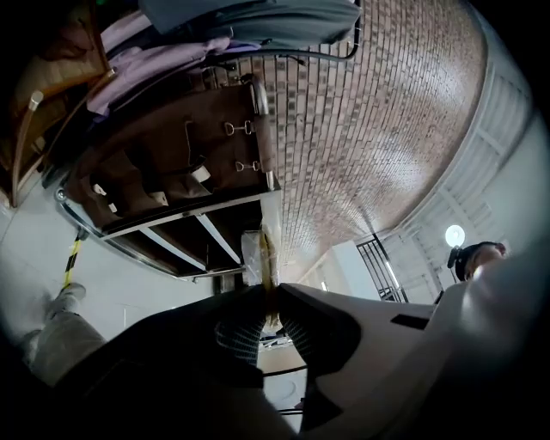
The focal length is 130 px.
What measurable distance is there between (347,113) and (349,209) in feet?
4.24

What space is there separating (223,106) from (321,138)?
0.79 m

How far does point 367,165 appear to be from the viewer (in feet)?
3.50

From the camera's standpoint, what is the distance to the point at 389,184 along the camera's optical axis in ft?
4.61

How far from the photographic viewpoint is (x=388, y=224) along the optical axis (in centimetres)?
276.2

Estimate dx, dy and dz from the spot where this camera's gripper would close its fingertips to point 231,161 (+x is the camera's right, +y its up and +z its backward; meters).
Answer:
(-0.117, 0.202, -0.207)

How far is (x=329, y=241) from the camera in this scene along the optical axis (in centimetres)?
253.1

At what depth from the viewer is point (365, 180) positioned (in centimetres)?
124.7

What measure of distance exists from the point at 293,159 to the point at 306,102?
0.39 m

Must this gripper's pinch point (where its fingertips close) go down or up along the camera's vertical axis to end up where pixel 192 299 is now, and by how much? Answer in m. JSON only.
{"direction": "down", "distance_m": 0.972}

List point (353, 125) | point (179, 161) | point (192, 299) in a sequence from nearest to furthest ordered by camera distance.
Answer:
1. point (179, 161)
2. point (353, 125)
3. point (192, 299)

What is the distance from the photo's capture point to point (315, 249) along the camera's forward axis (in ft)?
8.82

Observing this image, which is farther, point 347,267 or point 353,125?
point 347,267

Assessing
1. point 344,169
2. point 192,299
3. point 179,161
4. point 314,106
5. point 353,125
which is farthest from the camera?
point 192,299

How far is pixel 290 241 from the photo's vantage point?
2.02 metres

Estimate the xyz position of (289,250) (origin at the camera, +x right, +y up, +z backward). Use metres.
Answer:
(0.299, -0.599, -2.347)

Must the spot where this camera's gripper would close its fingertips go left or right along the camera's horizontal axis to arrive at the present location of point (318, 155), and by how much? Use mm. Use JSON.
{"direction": "right", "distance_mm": 338}

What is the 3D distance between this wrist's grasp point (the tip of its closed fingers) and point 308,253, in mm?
2827

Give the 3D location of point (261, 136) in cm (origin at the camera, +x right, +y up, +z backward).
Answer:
(-2.6, 18.9, -26.8)

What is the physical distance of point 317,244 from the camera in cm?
245.8

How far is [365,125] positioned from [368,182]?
0.73 meters

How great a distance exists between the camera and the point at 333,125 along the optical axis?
2.372ft

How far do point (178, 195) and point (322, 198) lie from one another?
1290 mm

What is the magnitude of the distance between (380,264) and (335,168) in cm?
325.8

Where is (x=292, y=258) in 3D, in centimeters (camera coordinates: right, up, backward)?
(43.0, -88.0, -275.4)

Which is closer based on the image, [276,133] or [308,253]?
[276,133]
